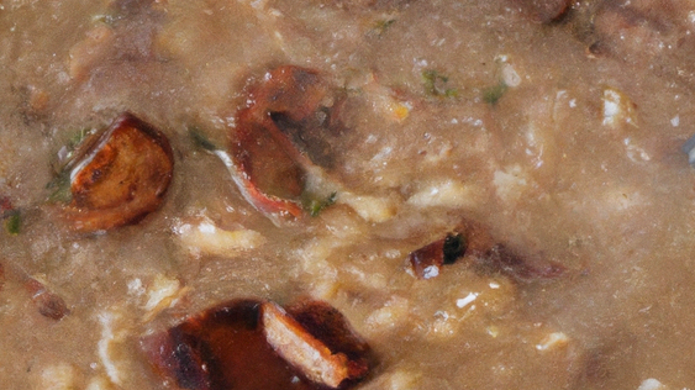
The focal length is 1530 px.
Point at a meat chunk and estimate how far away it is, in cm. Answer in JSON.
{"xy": [262, 353], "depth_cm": 22.3}
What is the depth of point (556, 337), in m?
0.224
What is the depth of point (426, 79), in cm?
22.4
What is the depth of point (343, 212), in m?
0.224
